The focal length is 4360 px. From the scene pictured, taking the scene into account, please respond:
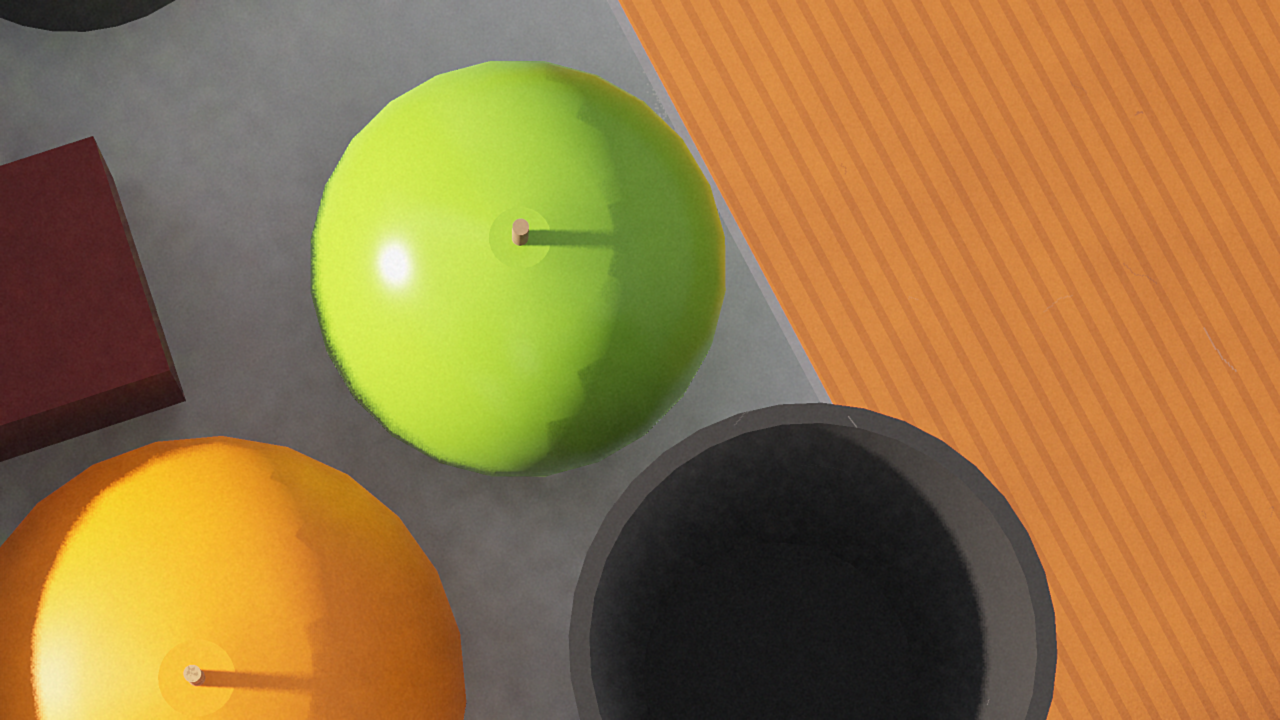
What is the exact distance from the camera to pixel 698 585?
708mm

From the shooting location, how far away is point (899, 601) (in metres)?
0.703

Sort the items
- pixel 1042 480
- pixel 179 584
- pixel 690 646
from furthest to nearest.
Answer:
pixel 1042 480 > pixel 690 646 > pixel 179 584

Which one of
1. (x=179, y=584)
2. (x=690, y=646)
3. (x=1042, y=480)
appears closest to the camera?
(x=179, y=584)

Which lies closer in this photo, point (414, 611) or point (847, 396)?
point (414, 611)

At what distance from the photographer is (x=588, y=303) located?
2.161 ft

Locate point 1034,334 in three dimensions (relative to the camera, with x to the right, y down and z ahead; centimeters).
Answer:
(14.3, -0.9, 158.5)

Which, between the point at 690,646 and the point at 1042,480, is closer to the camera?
the point at 690,646

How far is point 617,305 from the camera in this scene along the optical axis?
2.168 feet

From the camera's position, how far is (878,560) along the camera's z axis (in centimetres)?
69.8

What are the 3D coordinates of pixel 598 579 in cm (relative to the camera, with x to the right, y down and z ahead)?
(-0.6, 3.2, 63.3)

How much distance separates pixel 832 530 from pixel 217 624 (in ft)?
0.362

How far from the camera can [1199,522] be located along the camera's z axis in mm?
1578

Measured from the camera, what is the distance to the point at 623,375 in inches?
26.20

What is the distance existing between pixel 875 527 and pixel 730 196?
908 millimetres

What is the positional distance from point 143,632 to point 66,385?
0.054m

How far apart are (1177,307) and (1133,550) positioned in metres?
0.091

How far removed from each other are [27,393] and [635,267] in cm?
9.7

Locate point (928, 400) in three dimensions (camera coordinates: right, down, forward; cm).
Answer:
(10.5, 1.5, 158.0)

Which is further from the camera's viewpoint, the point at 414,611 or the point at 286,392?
the point at 286,392

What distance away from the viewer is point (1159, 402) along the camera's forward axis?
1.583m

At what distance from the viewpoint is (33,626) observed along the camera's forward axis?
643 mm

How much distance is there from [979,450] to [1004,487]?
0.053 ft
